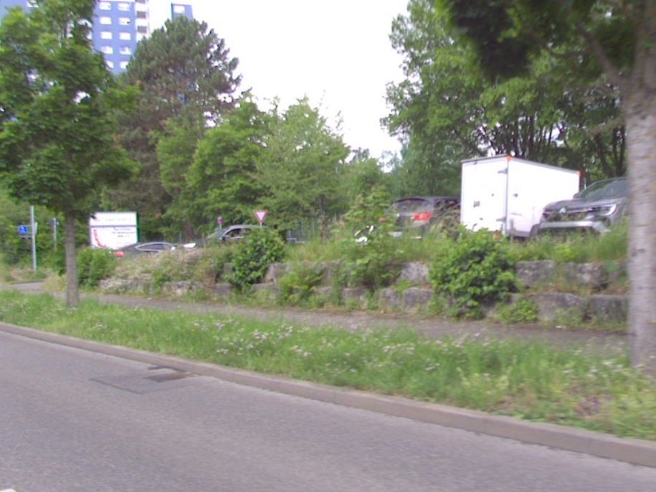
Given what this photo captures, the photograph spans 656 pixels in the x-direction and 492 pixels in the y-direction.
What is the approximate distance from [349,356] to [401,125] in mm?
25390

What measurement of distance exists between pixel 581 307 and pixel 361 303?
17.3ft

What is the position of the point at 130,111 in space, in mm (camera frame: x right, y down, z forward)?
(-4603, -3103, 17780)

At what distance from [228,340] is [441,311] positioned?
3.97m

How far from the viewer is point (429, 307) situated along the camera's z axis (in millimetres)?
13114

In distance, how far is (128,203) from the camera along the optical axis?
60.6 meters

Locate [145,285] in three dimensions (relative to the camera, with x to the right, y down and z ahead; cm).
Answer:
(-571, 124, 2364)

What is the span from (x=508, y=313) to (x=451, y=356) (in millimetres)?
4494

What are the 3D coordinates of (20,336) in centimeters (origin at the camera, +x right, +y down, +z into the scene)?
(-633, 183, 1585)

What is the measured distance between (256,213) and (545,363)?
41.3 metres

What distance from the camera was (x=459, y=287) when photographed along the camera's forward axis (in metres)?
12.1

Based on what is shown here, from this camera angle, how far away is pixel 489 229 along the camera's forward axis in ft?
49.7

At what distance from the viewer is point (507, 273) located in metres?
12.0

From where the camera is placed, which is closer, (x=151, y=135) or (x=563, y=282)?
(x=563, y=282)

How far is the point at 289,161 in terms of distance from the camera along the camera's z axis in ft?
144

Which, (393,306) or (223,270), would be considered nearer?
(393,306)

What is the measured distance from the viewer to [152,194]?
56.0 meters

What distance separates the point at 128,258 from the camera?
29.2 meters

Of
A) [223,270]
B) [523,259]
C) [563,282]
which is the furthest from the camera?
[223,270]

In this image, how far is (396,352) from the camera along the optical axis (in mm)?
8021

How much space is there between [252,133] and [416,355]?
4341 centimetres

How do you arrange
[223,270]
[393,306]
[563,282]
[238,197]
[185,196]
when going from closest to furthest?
[563,282] < [393,306] < [223,270] < [238,197] < [185,196]

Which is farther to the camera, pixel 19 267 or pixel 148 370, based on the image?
pixel 19 267
